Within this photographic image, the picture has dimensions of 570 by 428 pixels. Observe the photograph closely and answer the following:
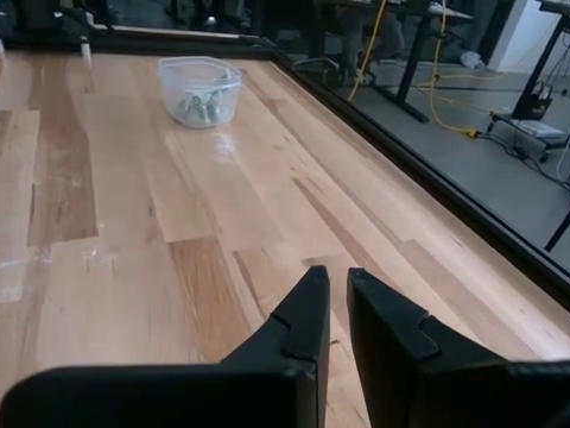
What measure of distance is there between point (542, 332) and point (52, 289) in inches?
13.25

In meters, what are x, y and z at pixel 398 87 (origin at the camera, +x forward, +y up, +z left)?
(3.432, 1.144, -1.029)

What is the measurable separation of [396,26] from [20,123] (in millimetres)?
3070

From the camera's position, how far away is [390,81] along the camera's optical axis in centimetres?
353.9

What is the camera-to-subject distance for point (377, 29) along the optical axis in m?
2.861

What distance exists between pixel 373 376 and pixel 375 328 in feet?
0.038

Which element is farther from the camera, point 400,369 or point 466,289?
point 466,289

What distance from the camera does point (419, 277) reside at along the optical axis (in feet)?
0.992

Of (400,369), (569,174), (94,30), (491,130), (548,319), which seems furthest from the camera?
(491,130)

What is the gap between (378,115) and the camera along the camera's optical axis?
2936 mm

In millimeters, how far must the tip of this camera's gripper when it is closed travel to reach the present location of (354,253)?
211

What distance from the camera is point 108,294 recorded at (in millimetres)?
249

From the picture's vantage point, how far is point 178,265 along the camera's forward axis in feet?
0.909

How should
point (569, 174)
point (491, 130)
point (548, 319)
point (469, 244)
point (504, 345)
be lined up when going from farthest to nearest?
point (491, 130), point (569, 174), point (469, 244), point (548, 319), point (504, 345)

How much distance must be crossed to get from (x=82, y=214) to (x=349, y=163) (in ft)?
0.907

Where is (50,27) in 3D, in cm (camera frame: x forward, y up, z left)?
(58.7, 27.6, 34.8)

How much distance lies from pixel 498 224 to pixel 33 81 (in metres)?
0.563

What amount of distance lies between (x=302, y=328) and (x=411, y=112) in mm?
3259

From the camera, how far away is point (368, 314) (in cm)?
8.0

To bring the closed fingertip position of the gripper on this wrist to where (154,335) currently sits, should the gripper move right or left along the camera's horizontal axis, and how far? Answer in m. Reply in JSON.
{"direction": "left", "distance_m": 0.093}

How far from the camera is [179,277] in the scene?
0.268m

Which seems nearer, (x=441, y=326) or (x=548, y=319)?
(x=441, y=326)

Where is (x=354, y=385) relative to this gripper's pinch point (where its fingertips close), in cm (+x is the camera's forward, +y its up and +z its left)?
(11.1, -8.0, -2.4)

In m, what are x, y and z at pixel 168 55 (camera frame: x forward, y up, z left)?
(0.671, 0.272, 0.200)

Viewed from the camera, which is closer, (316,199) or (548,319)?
(548,319)

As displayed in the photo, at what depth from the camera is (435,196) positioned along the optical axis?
1.329 ft

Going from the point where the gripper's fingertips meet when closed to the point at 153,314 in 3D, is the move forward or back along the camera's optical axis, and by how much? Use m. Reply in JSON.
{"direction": "forward", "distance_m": 0.132}
